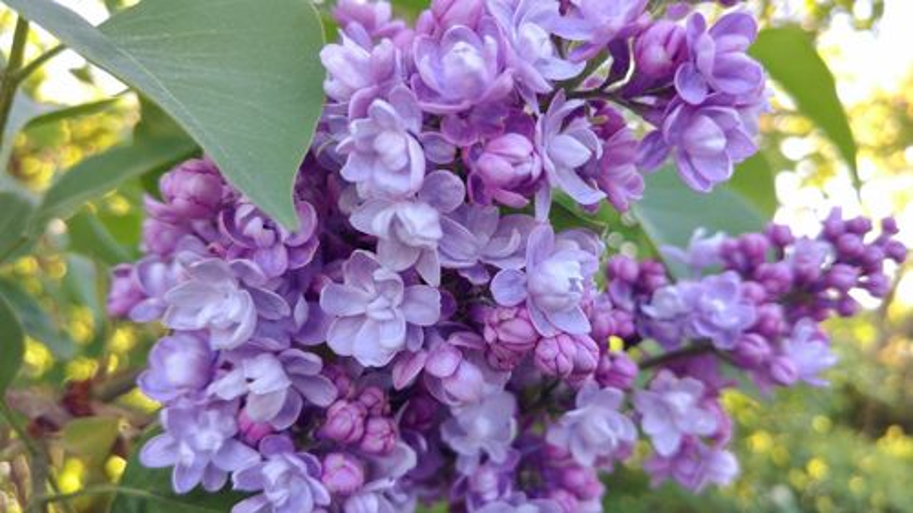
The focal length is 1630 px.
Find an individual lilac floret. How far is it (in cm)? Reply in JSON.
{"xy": [276, 386], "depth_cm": 27.8}
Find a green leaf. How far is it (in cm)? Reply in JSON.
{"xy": [108, 174], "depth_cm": 33.9}
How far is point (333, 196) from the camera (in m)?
0.283
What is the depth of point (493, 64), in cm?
26.1
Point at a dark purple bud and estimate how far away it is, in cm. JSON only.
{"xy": [660, 50], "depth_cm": 27.2}
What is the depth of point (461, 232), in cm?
26.8
